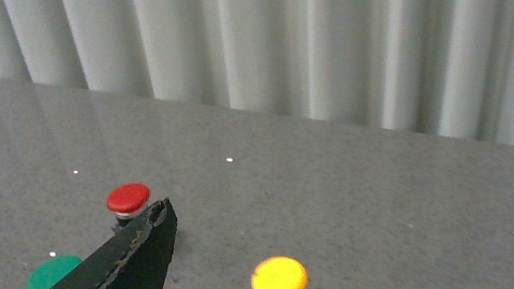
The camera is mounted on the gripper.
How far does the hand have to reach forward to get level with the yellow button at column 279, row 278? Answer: 0.125 m
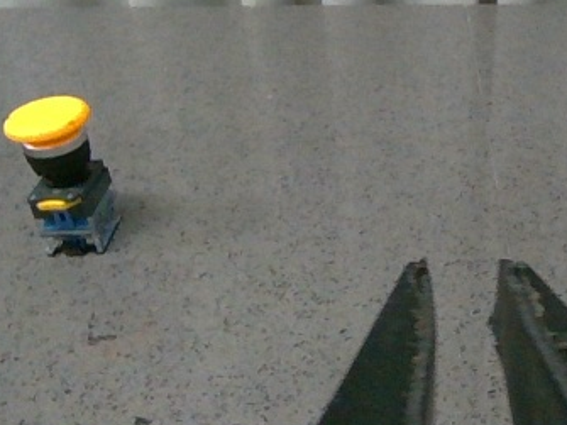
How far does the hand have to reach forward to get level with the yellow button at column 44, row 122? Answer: 0.198 m
